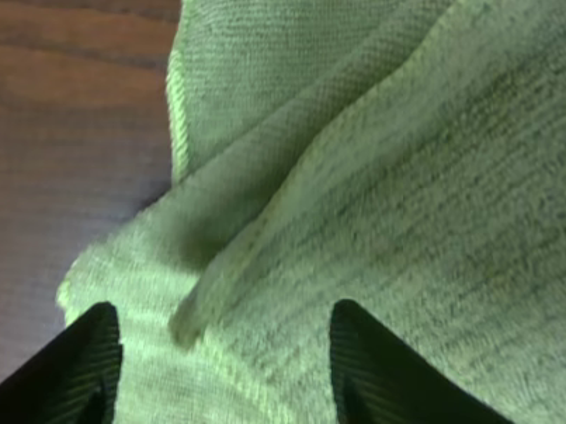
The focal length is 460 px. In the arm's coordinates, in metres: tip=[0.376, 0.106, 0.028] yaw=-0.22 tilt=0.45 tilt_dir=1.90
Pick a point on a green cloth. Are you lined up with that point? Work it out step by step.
Green cloth: at (422, 79)
Where the gripper would land: (248, 288)
Offset right in the picture: about 0.044 m
Offset up in the picture: about 0.057 m
Picture right, in the arm's axes = (cos(yaw), sin(yaw)) = (cos(-0.22), sin(-0.22)) = (0.976, -0.218)
Picture up, in the arm's axes = (-sin(yaw), cos(yaw)) = (0.218, 0.976)
Move = offset right * picture right + offset up * picture up = 0.044 * (0.976, -0.218) + 0.057 * (0.218, 0.976) = (0.055, 0.046) m
New position = tip + move = (0.376, 0.106) + (0.055, 0.046) = (0.431, 0.152) m
Length of the move = sqrt(0.055^2 + 0.046^2) = 0.072 m
Lined up (within 0.02 m)? 0.072 >= 0.02, so no
